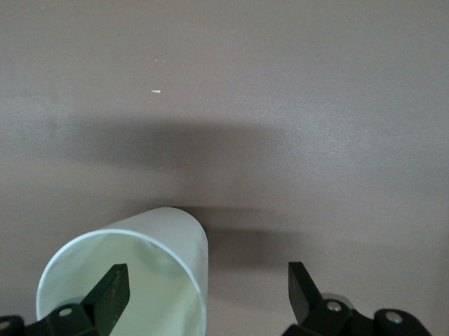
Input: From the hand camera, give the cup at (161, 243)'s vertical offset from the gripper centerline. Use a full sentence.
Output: Relative to where the jaws point in the wrist view, the cup at (161, 243) is 35 millimeters up.
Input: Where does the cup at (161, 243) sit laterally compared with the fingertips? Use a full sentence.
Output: The off-center distance of the cup at (161, 243) from the gripper centerline is 16 millimeters to the left.
